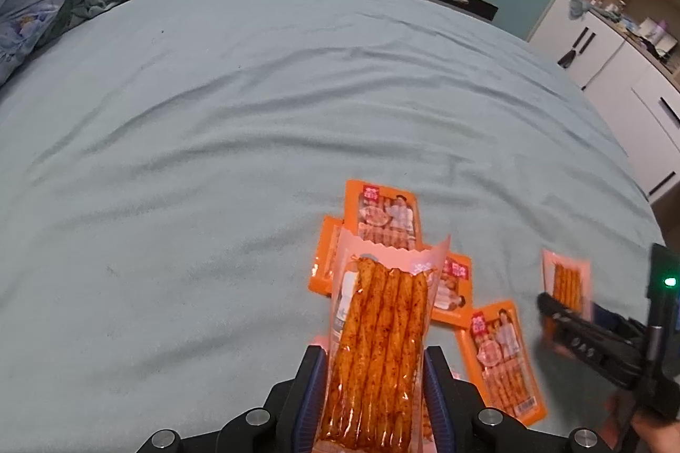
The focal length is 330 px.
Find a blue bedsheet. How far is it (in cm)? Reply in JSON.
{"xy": [148, 183], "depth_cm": 21.3}
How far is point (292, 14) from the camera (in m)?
0.395
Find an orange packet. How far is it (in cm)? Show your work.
Location: (380, 214)
Edges: (345, 207), (420, 222)
Size in the image = √((420 − 345)² + (222 − 207)²) = 76 px
Real size ≈ 6.1 cm
Distance = focal length × real size ÷ size in the image = 330 × 6.1 ÷ 76 = 26.5 cm
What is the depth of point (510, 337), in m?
0.242
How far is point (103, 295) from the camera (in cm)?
16.9
